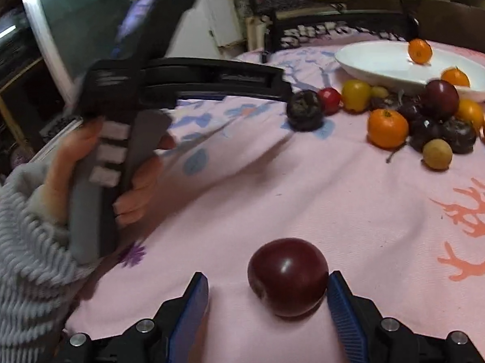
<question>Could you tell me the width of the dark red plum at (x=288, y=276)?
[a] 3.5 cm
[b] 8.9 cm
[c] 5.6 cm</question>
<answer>a</answer>
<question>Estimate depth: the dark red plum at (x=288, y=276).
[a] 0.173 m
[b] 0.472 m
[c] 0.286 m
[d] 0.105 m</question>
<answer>d</answer>
